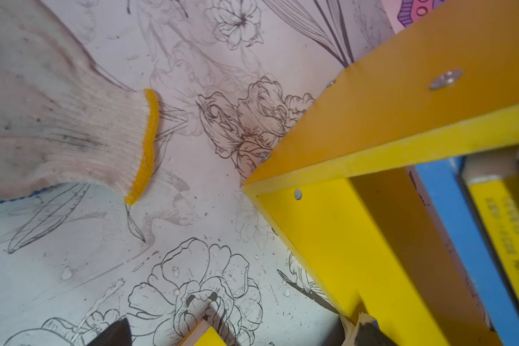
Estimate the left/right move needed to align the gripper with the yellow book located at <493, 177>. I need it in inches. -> 3.2 inches right
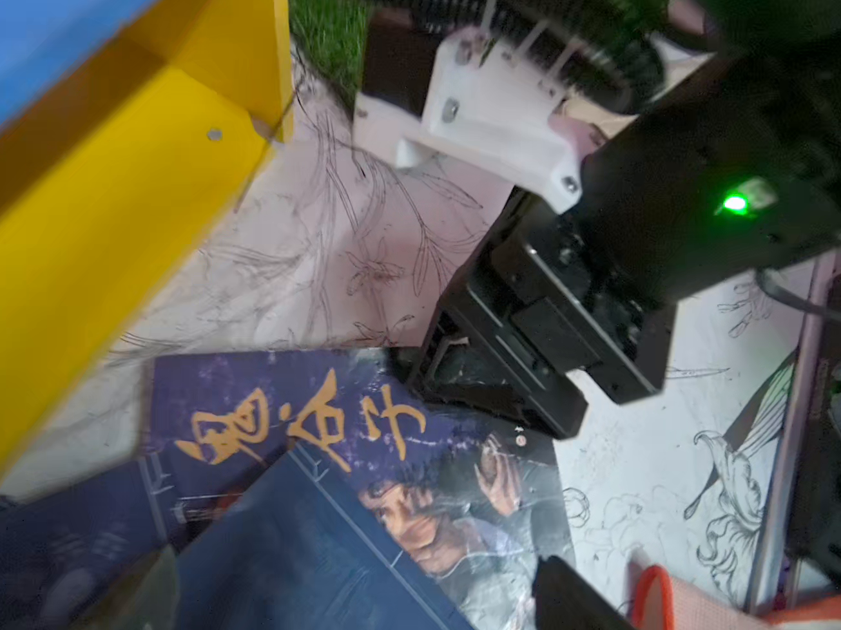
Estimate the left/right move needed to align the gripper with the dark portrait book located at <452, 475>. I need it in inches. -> 2.0 inches right
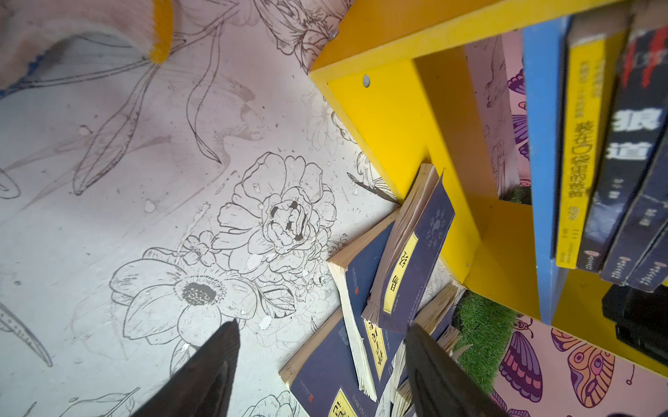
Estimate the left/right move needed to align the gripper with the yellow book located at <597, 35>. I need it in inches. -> 3.7 inches right
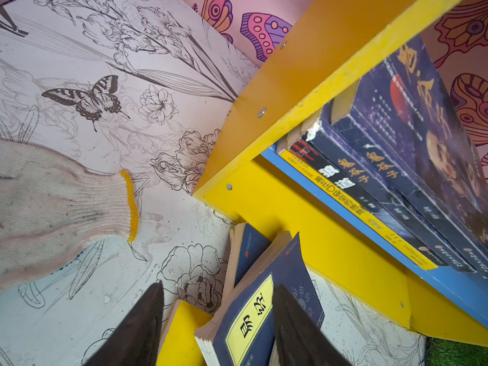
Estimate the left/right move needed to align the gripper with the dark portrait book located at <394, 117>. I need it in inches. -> 5.0 inches right
